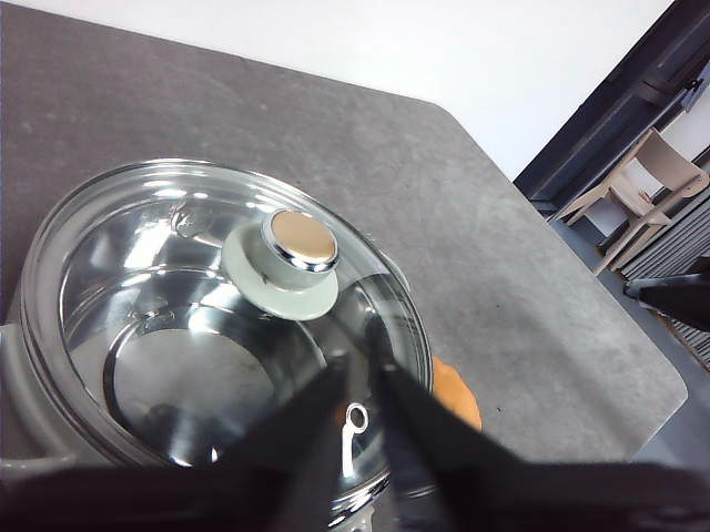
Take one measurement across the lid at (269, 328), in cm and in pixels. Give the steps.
True size ~ 23.0 cm
Edges: (22, 289), (428, 353)
Size in the image = sqrt((428 - 22)**2 + (353 - 289)**2) = 411 px
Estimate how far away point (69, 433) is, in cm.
21.1
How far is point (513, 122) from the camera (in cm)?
132.7
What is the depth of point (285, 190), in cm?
37.7
